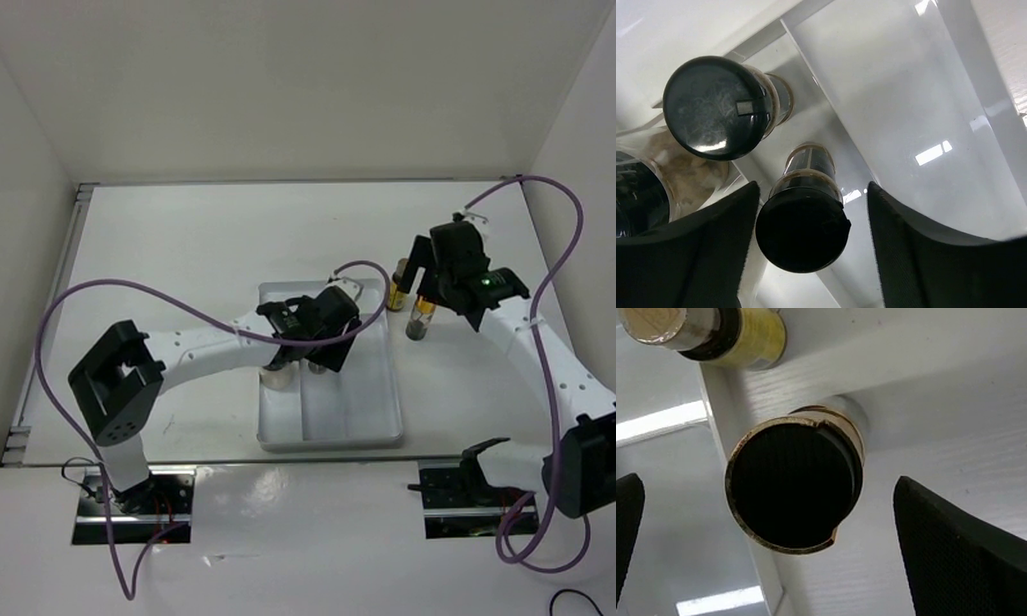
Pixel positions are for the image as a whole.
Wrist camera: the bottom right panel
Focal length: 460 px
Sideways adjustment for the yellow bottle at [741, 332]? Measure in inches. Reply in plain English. In the left-right direction, the yellow bottle at [741, 332] is displaced from the claw by 0.6 inches left.
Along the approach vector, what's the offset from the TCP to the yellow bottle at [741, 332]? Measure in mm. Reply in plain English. Along the tool axis, the yellow bottle at [741, 332] sits beyond the tool tip by 87 millimeters.
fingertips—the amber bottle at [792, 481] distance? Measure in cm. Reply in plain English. The separation between the fingertips and the amber bottle at [792, 481] measures 1.3 centimeters.
